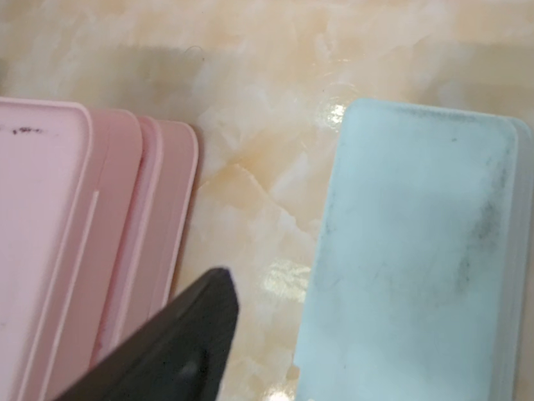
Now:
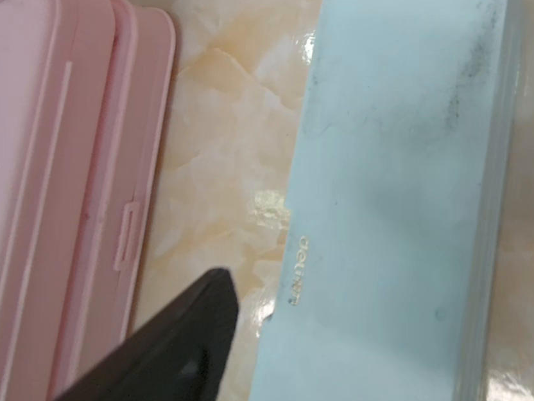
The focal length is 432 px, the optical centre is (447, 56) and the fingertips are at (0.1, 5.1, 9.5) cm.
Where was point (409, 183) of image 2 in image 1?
[419, 349]
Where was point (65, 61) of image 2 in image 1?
[92, 191]
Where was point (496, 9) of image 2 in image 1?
[506, 167]
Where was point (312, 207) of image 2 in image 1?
[320, 366]
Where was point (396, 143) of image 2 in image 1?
[406, 302]
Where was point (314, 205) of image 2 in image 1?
[322, 364]
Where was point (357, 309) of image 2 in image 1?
out of view
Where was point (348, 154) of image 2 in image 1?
[358, 311]
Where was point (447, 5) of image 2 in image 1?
[457, 160]
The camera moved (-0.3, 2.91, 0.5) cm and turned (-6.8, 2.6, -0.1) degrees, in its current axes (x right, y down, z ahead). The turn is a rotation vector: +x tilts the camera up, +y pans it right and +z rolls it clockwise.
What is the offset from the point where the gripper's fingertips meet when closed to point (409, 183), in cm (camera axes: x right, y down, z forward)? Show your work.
Match in image 1: (419, 349)
Lens distortion: small
Corrected for the turn = (419, 349) rotated by (6.8, -2.6, 0.1) degrees = (401, 280)
Parallax in y = 280 - 183 = 97 px
Pixels from centre = 280 - 56 = 224 px
Depth = (focal length * move down - pixels from centre * move ahead) / parallax = (432 * 2.91 - 224 * 0.5) / 97 = (1257.12 - 112) / 97 = 1145.12 / 97 = 11.8 cm
Right of the camera ≈ -1.1 cm
Down from the camera ≈ 3.3 cm
From the fingertips = (right, down, depth) - fingertips = (-1.1, 3.3, 11.8) - (0.1, 5.1, 9.5) = (-1.2, -1.8, 2.3) cm
Would closing now pinch that exact spot? no
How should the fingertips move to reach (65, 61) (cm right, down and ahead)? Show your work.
Match in image 1: (92, 191)
Lens distortion: small, but non-square pixels can throw off triangulation
Depth ≈ 17.4 cm
Right of the camera = (x - centre x) * depth / focal length = (65 - 447) * 17.4 / 432 = -15.4 cm
Down from the camera = (y - centre y) * depth / focal length = (61 - 56) * 17.4 / 432 = 0.2 cm
From the fingertips = (right, down, depth) - fingertips = (-15.4, 0.2, 17.4) - (0.1, 5.1, 9.5) = (-15.5, -4.9, 7.9) cm
Would closing now pinch that exact spot? no
